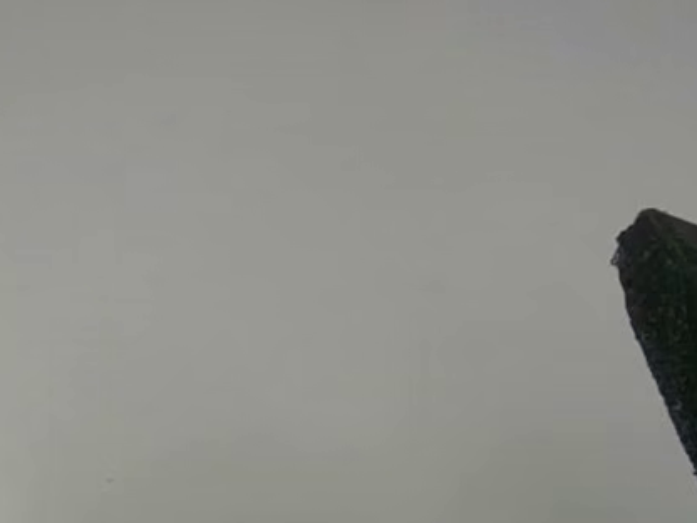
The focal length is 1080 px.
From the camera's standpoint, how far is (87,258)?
0.31 m

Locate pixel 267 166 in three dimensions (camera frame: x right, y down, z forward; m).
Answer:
(-0.027, -0.030, 0.344)

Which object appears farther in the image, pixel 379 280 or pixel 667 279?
pixel 379 280

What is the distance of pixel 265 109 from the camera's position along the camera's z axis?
0.37 meters

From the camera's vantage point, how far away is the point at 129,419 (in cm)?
26.5

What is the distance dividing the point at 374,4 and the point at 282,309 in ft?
0.56

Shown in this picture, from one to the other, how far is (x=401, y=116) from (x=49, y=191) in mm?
118

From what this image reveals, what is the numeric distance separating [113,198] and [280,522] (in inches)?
5.05

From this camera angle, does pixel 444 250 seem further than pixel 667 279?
Yes

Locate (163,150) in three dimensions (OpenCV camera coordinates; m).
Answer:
(-0.061, -0.036, 0.350)

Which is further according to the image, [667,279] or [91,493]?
[91,493]

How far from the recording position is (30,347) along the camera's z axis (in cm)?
28.0

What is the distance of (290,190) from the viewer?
1.103ft

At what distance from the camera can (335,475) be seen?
0.26 m

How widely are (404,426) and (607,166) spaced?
0.12m

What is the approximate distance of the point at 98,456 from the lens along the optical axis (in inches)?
10.04

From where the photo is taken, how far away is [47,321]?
0.29 meters

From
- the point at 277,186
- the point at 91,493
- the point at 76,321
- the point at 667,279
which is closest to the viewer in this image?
the point at 667,279

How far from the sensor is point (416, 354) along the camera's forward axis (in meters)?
0.29

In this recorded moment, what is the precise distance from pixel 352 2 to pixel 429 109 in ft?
0.26

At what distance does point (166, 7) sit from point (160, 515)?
0.24 m

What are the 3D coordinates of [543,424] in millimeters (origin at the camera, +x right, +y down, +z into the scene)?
(45, 39, 273)

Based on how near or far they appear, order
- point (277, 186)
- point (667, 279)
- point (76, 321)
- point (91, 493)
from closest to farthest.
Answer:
point (667, 279) < point (91, 493) < point (76, 321) < point (277, 186)
